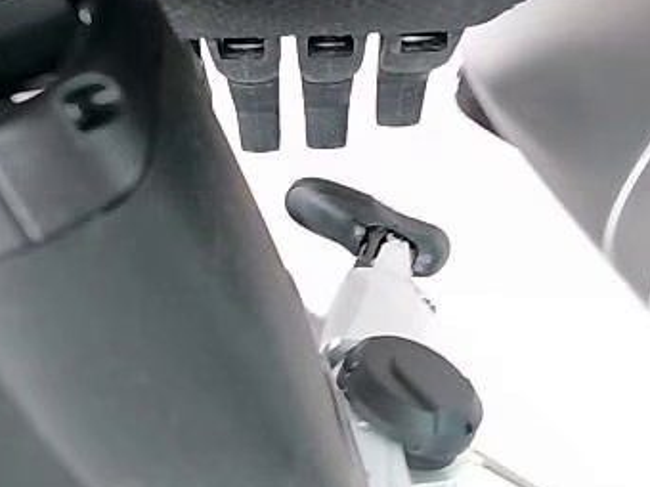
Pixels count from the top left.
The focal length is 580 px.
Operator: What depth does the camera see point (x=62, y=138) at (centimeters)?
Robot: Maybe 5.9 centimeters.
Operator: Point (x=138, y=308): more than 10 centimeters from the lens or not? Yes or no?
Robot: No
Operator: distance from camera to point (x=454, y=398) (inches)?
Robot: It's roughly 14.2 inches from the lens.
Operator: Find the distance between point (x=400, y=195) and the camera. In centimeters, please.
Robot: Point (x=400, y=195) sits about 64.1 centimeters away.
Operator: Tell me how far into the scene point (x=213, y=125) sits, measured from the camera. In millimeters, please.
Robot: About 75 millimeters.
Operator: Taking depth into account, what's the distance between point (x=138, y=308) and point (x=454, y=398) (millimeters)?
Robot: 319 millimeters
